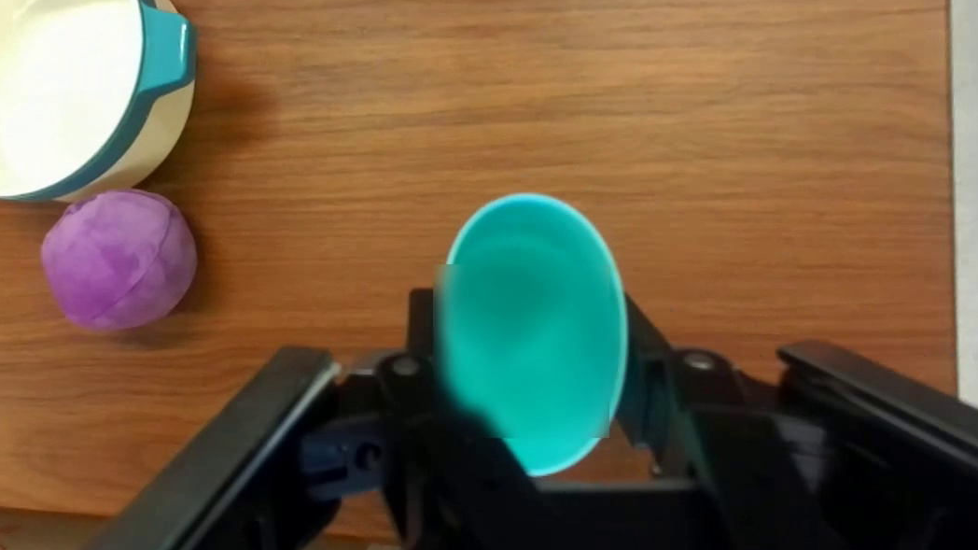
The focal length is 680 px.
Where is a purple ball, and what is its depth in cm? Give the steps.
Position in the image: (117, 248)
Opposite edges: (97, 195), (143, 324)
Apparent size = sqrt((143 - 97)^2 + (324 - 195)^2) = 137 px
True size: about 5.9 cm
Depth = focal length * true size / apparent size = 680 * 5.9 / 137 = 29.3 cm
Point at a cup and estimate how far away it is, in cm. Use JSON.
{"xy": [25, 62], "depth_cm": 34.8}
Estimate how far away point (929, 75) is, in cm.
28.6
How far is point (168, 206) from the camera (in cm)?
31.3
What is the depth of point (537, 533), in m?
0.079
